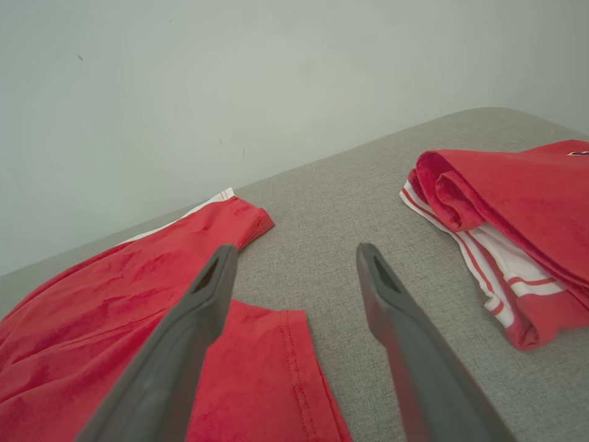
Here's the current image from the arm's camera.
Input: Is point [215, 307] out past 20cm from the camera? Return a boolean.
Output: False
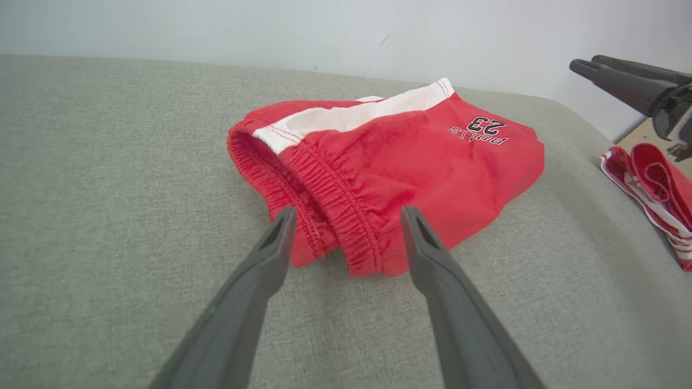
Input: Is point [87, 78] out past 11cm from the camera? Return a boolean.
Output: True
